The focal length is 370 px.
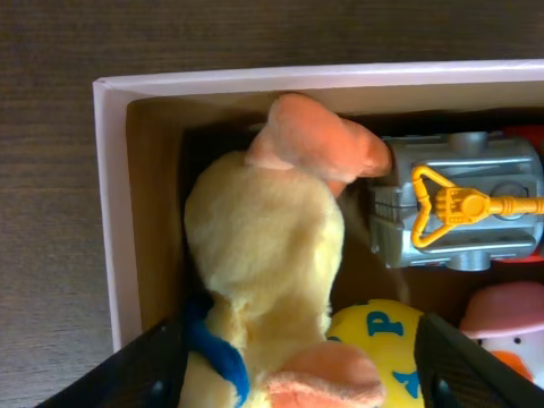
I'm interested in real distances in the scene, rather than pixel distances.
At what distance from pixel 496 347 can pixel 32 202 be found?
22.9cm

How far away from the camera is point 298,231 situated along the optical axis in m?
0.121

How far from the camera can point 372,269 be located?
18.7cm

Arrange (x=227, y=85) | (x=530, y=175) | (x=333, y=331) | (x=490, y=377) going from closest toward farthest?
(x=490, y=377) < (x=227, y=85) < (x=530, y=175) < (x=333, y=331)

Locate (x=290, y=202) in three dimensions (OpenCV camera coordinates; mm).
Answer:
(6, -1, 122)

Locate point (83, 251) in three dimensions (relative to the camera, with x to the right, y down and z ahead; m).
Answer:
(-0.096, 0.024, 0.195)

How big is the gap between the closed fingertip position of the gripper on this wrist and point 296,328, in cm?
2.6

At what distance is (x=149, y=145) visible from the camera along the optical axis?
0.356 ft

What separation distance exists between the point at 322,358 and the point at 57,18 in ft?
0.659

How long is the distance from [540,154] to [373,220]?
63 millimetres

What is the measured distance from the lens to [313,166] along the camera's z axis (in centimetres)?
10.6

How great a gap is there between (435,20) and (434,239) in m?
0.132

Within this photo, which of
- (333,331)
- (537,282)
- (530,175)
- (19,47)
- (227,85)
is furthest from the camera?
(19,47)

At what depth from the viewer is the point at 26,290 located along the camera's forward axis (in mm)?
197

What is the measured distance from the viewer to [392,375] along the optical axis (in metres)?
0.128

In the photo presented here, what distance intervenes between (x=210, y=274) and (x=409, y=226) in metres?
0.068

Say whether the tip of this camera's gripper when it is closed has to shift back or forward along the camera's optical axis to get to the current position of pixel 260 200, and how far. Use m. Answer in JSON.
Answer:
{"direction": "forward", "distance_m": 0.027}

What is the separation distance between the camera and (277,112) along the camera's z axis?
0.322 ft

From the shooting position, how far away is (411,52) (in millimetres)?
184

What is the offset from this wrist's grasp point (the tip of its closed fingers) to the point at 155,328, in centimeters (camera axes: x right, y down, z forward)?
(-3.3, -0.6, -1.0)

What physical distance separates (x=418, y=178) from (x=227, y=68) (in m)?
0.119

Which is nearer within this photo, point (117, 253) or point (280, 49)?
point (117, 253)

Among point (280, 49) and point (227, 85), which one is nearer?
point (227, 85)

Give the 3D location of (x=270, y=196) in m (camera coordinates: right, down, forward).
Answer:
(0.000, -0.002, 0.122)

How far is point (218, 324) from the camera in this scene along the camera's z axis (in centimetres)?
11.9

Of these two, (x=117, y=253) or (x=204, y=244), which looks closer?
(x=117, y=253)

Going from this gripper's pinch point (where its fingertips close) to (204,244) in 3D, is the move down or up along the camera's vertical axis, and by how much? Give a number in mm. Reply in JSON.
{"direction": "up", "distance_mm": 20}
